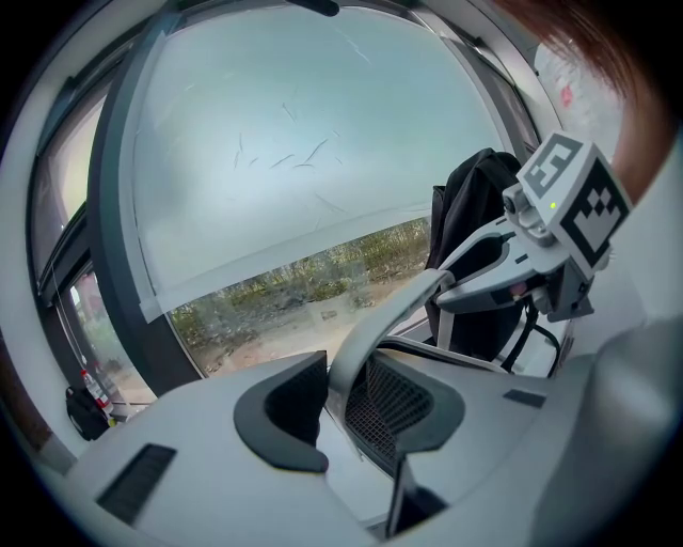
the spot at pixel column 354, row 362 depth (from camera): 9 centimetres
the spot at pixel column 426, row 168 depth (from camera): 41 centimetres
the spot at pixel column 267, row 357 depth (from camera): 39 centimetres
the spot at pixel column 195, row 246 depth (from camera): 29 centimetres
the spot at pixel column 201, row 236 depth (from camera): 29 centimetres
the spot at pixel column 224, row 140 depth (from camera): 26 centimetres
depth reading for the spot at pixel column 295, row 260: 35 centimetres
